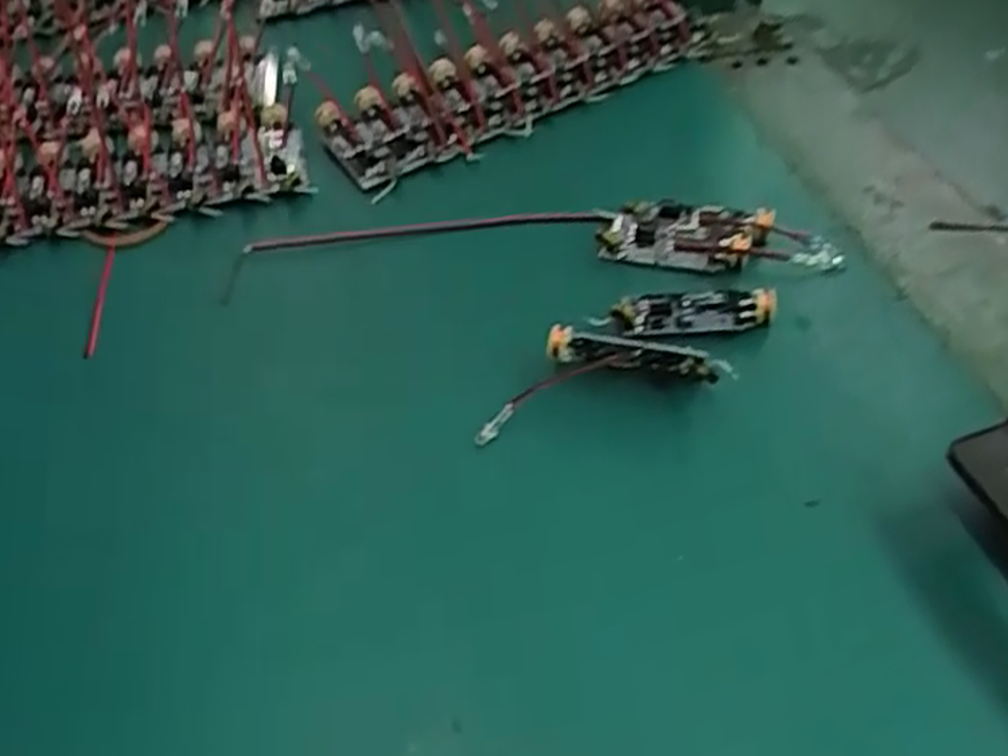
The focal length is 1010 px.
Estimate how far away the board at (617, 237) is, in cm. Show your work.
Edges: (255, 241), (842, 263)
Actual size: about 18.5 cm
Size in the image = sqrt((842 - 255)^2 + (263 - 241)^2) = 587 px
Distance from the camera = focal length * actual size / size in the image = 1010 * 18.5 / 587 = 31.8 cm
